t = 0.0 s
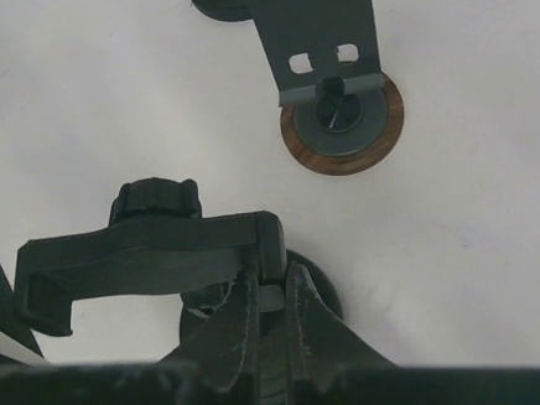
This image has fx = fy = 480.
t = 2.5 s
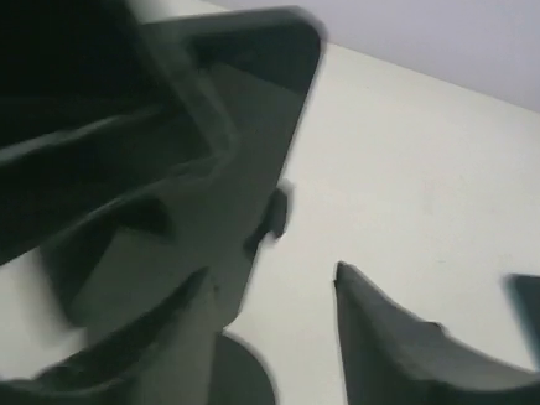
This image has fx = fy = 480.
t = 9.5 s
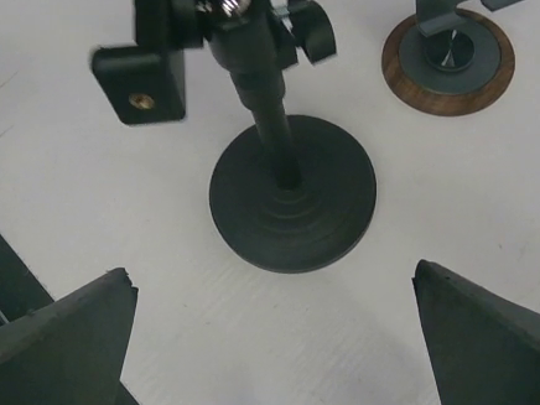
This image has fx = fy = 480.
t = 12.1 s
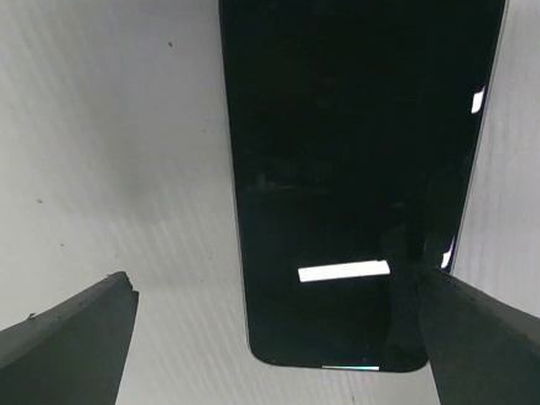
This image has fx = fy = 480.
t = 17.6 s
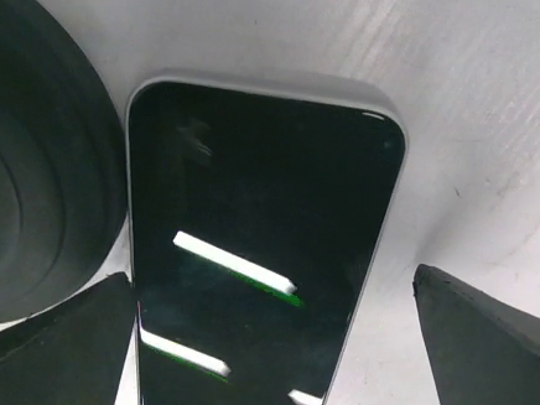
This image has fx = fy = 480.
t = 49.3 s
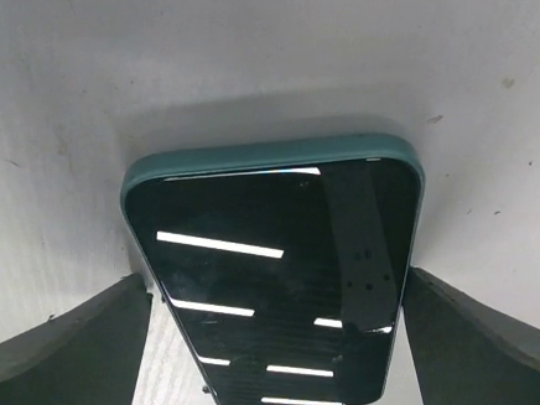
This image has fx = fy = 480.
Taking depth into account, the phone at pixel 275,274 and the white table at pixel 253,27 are 6.5 cm apart.
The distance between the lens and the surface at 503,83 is 10.4 cm.
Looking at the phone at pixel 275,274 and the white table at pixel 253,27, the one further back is the phone.
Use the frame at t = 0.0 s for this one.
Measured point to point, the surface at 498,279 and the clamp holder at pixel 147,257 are 25.3 cm apart.
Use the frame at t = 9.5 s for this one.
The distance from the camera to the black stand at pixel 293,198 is 31.5 cm.
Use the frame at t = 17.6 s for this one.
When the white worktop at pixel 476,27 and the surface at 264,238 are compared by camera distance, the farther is the surface at 264,238.
